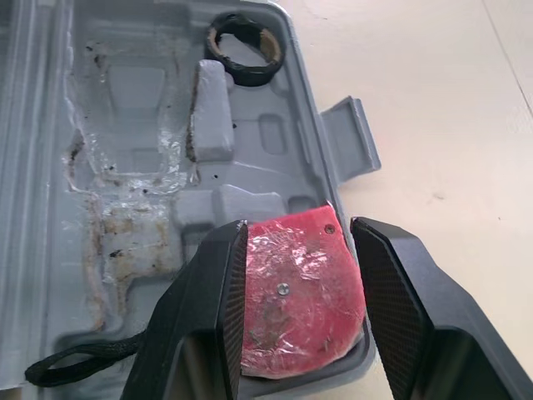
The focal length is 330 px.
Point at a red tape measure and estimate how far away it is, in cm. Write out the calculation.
Position in the image: (301, 300)
Edge pixels: (301, 373), (310, 209)
Size in pixels = √((310 - 301)² + (373 - 209)²) = 164 px
Real size ≈ 6.1 cm
Distance from the camera = focal length × real size / size in pixels = 330 × 6.1 / 164 = 12.3 cm
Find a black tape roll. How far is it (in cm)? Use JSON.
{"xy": [244, 42], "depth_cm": 18.4}
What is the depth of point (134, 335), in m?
0.115
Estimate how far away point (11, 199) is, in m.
0.120
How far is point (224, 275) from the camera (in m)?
0.068
